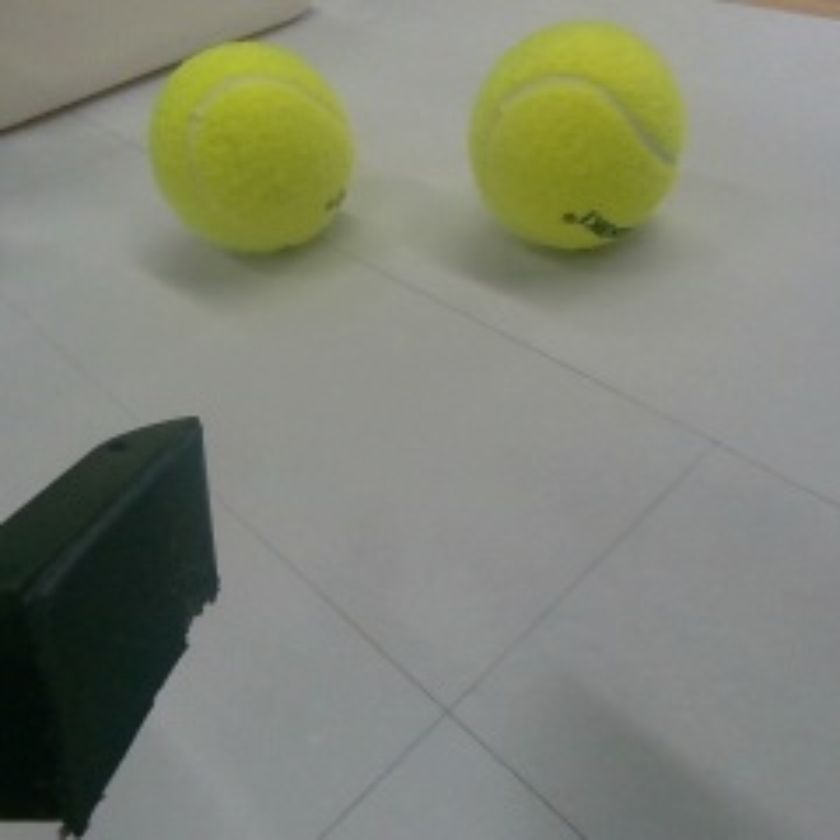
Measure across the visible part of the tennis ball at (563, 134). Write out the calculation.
Real size ≈ 6.3 cm
Edges: (470, 134), (684, 134)
Size in pixels = 684 − 470 = 214 px
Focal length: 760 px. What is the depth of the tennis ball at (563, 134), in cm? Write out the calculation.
Distance from the camera = focal length × real size ÷ size in pixels = 760 × 6.3 ÷ 214 = 22.4 cm
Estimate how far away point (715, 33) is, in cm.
38.7
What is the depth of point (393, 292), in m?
0.246
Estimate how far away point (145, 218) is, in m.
0.294
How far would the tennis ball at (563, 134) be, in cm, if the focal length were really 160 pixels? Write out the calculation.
Distance from the camera = focal length × real size ÷ size in pixels = 160 × 6.3 ÷ 214 = 4.7 cm
